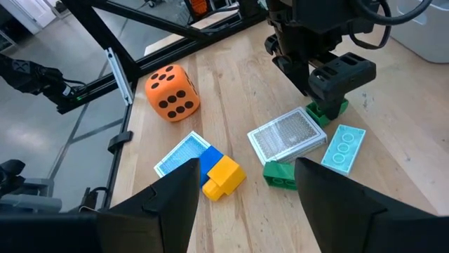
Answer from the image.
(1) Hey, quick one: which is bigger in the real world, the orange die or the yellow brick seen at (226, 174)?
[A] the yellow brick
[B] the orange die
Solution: B
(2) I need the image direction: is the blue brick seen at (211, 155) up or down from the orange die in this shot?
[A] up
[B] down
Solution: B
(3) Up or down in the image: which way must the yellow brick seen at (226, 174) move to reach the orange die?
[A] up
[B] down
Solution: A
